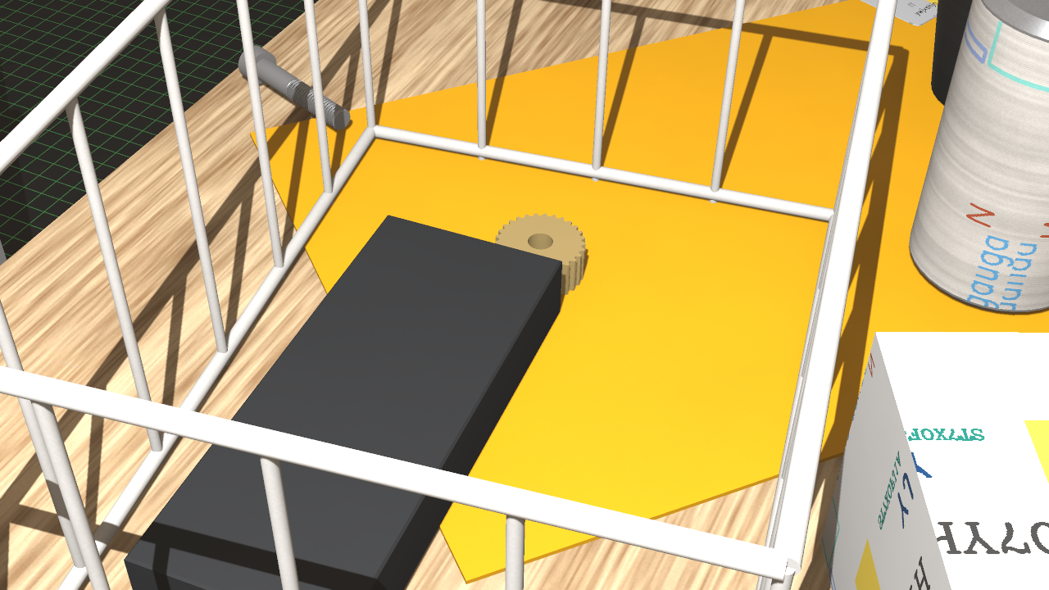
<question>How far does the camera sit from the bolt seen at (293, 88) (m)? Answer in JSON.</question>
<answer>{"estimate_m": 0.60}</answer>
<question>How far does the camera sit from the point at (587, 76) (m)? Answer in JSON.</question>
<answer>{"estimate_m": 0.63}</answer>
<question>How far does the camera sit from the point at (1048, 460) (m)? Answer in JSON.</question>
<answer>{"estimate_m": 0.33}</answer>
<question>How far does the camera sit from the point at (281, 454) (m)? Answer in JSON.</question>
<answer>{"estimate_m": 0.26}</answer>
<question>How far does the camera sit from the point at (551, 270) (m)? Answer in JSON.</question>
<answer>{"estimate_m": 0.49}</answer>
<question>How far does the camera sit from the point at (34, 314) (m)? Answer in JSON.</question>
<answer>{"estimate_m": 0.51}</answer>
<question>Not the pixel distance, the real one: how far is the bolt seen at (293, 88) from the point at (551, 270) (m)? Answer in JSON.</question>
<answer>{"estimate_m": 0.18}</answer>
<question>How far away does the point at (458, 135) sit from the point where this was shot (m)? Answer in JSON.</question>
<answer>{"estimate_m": 0.59}</answer>
